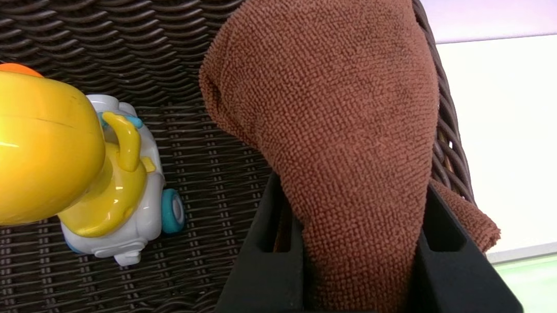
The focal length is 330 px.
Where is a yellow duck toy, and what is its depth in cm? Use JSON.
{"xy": [74, 174], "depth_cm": 11.4}
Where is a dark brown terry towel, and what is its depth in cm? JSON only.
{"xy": [320, 83], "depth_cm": 7.7}
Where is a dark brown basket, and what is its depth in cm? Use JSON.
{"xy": [111, 31], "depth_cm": 16.3}
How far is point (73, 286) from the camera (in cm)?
19.5
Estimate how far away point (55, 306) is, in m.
0.191
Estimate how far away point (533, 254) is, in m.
0.232
